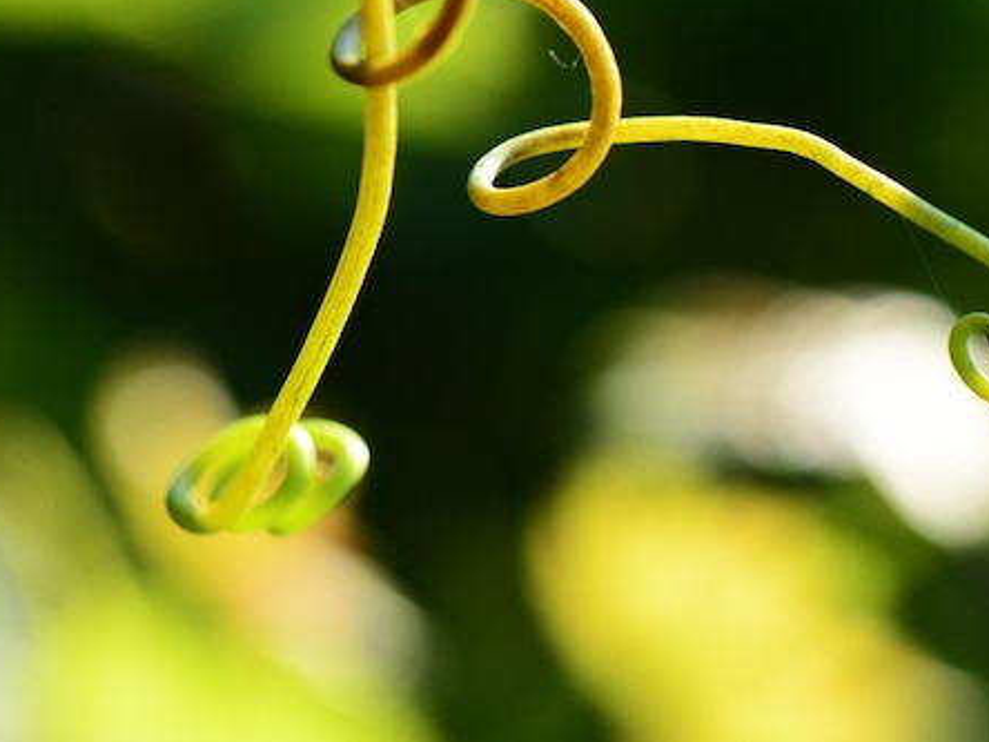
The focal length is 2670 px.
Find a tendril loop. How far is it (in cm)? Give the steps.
Location: (295, 489)
Edges: (168, 502), (368, 455)
Span in the image = √((368 − 168)² + (502 − 455)²) = 205 px
Real span ≈ 1.0 cm
Distance from the camera = focal length × real span ÷ span in the image = 2670 × 1.0 ÷ 205 = 13.0 cm
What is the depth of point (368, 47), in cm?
11.0
